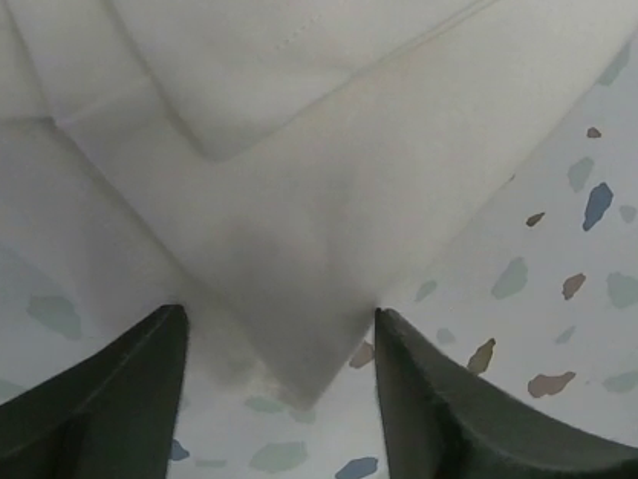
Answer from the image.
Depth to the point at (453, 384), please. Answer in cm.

9.4 cm

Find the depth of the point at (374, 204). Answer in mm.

153 mm

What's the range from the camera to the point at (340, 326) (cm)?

17.3 cm

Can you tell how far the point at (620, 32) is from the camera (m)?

0.145 m

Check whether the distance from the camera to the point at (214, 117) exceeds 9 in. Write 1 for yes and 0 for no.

0

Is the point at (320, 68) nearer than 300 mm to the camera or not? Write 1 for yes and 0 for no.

1

